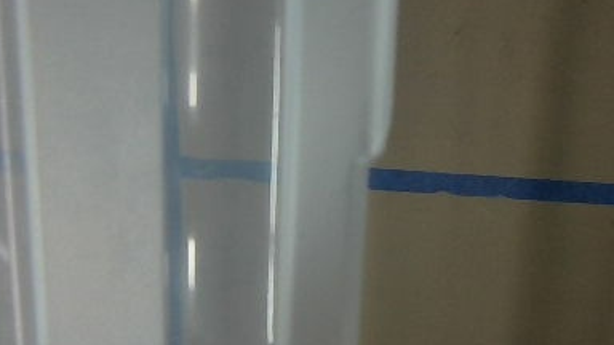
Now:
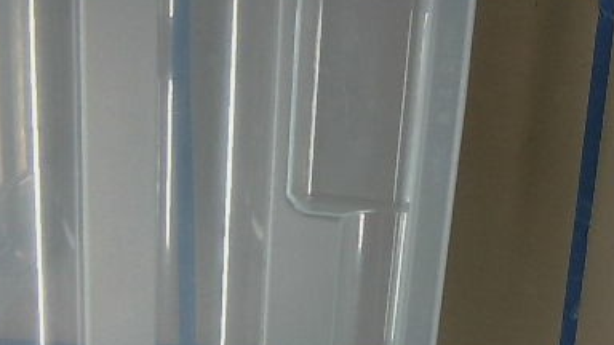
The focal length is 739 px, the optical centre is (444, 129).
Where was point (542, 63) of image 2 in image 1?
out of view
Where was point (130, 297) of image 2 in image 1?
out of view
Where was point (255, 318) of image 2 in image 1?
out of view
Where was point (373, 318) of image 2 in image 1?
out of view
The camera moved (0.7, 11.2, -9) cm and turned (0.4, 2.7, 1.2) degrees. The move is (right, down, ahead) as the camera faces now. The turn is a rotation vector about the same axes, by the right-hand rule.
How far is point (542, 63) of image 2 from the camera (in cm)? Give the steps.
In image 1: out of view, so can't triangulate
Estimated depth ≈ 42.2 cm
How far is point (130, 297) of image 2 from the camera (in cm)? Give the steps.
In image 1: out of view, so can't triangulate
Estimated depth ≈ 44.8 cm
